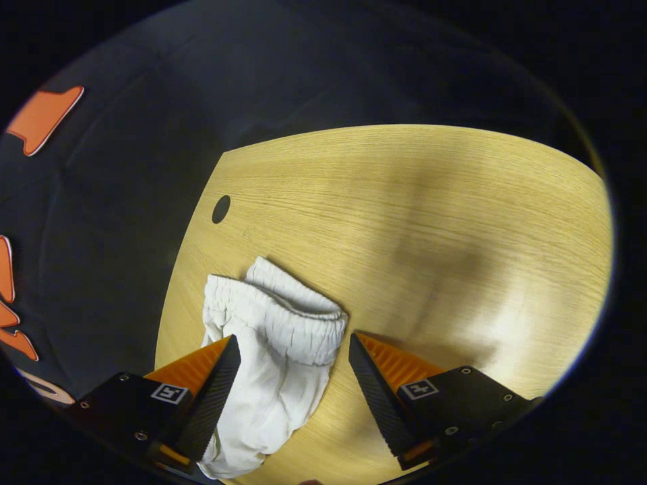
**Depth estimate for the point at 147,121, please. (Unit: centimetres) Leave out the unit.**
25

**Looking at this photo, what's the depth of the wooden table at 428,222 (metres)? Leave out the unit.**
0.15

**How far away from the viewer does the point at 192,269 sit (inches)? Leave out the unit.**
14

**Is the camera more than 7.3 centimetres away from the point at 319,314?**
yes

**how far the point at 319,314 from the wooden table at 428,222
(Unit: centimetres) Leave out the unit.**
12

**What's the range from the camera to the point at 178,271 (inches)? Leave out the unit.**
15

